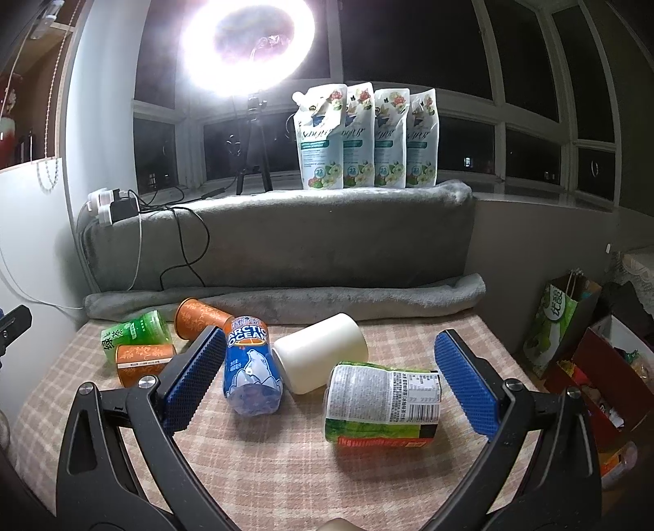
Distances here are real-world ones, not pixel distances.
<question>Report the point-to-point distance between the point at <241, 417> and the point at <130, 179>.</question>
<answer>76.9cm</answer>
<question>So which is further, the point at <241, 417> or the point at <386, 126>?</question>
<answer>the point at <386, 126></answer>
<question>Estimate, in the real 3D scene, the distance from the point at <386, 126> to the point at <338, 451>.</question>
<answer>53.4cm</answer>
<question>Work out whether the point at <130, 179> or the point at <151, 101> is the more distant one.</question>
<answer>the point at <151, 101></answer>
